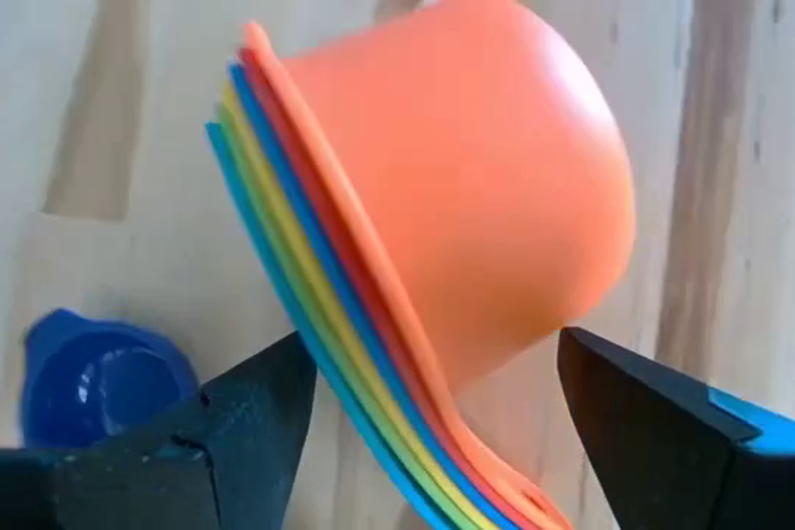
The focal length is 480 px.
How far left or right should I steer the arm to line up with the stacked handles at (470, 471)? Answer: 3 millimeters right, roughly.
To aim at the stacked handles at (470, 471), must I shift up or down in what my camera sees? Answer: I'd say down.
